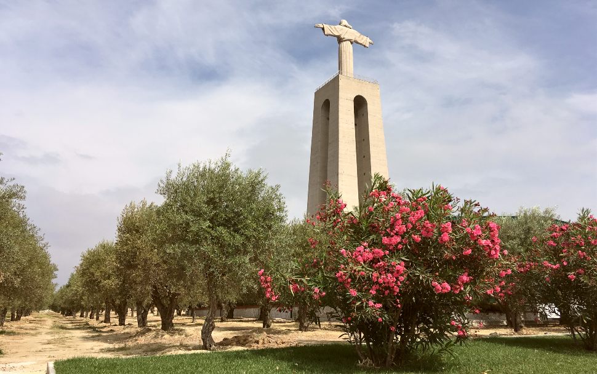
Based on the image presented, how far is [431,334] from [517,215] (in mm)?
31414

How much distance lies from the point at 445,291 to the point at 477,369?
416 centimetres

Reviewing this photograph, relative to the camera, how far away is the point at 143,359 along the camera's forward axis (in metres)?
15.6

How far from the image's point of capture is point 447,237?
38.1 ft

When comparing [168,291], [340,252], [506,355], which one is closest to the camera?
[340,252]

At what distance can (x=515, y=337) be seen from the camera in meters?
25.8

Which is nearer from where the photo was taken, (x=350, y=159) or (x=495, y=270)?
(x=495, y=270)

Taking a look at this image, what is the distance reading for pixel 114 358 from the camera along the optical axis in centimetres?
1639

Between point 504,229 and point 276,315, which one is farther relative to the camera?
point 276,315

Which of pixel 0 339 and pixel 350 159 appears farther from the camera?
pixel 350 159

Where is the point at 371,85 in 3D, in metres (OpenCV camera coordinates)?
(12.45, -17.39, 69.31)

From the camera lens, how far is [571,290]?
18969 mm

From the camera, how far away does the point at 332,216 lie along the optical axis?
14414 millimetres

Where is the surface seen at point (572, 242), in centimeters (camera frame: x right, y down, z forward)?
(1280, 258, 1900)

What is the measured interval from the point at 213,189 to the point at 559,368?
16.5m

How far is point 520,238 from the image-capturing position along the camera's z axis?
36.5 meters

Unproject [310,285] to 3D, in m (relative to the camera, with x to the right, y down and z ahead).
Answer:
(0.40, 3.31, 13.60)

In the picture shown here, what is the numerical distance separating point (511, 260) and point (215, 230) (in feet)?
43.8

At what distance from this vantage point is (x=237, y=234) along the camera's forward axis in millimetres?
20359

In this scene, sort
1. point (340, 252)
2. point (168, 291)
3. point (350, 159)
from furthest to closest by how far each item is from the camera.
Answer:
point (350, 159) → point (168, 291) → point (340, 252)

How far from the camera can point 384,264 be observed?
39.2 ft

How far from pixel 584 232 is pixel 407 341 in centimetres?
1118

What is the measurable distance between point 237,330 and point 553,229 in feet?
97.0
